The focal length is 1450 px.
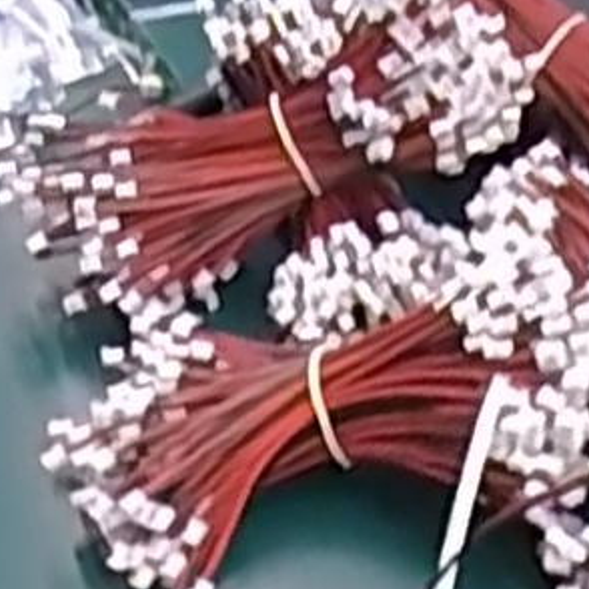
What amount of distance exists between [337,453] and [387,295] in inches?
2.20

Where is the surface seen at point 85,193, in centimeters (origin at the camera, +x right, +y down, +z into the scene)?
(-7.1, -3.4, 49.1)

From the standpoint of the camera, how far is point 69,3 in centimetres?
64.3

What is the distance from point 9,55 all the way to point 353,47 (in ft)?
0.565

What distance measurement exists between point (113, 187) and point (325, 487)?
126 mm

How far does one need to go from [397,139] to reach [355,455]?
110 millimetres

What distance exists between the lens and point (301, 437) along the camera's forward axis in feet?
1.459

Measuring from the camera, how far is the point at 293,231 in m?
0.513

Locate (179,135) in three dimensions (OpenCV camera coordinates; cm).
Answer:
(-4.1, -5.6, 50.6)

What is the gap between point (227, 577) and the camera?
1.444 feet

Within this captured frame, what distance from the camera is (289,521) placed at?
44.6 centimetres

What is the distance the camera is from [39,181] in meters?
0.491

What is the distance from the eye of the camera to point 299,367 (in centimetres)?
45.0

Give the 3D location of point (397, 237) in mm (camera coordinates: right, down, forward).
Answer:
(34, -19, 483)

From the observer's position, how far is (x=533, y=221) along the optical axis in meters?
0.458

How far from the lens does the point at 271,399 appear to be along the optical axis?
1.456 ft
